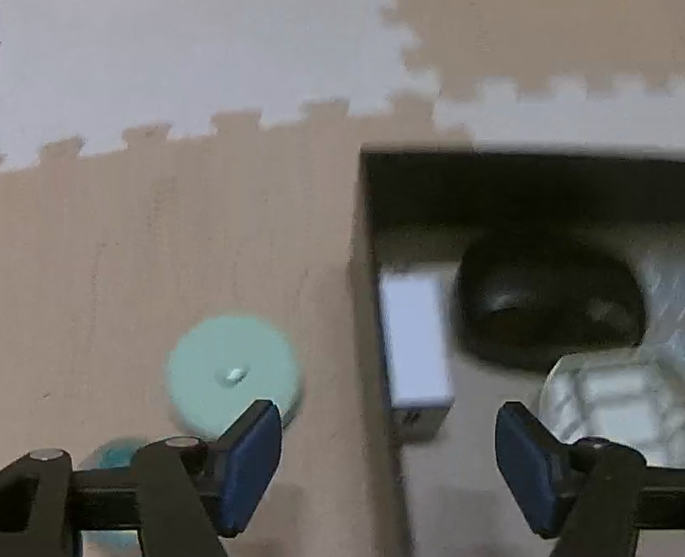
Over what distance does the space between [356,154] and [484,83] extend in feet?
0.32

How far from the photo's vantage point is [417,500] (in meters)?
0.21

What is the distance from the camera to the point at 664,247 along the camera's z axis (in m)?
0.26

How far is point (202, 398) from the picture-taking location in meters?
0.21

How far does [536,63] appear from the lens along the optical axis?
0.35m

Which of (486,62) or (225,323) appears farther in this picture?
(486,62)

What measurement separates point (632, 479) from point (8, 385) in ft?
0.74

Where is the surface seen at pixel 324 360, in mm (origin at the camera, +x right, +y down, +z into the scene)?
(-7, 32, 238)

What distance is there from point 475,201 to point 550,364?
68 mm

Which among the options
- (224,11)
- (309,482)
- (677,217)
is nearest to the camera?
(309,482)

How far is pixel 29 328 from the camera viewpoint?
23.9 cm

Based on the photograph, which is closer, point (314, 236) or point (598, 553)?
point (598, 553)

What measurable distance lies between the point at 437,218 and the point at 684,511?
0.16m

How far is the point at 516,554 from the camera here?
0.20 metres

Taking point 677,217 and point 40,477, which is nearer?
point 40,477

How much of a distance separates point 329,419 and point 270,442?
0.10 meters

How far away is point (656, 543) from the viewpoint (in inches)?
7.61

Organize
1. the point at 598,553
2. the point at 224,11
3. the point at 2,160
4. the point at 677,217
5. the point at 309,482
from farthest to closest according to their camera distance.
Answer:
the point at 224,11 > the point at 2,160 > the point at 677,217 > the point at 309,482 > the point at 598,553

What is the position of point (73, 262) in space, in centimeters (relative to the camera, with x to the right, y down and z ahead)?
(-11.9, -0.7, 25.8)

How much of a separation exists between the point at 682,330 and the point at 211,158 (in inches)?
9.18

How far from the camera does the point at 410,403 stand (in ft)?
0.63

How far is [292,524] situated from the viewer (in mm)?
202

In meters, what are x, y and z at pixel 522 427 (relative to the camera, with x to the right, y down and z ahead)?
(0.037, 0.031, 0.123)
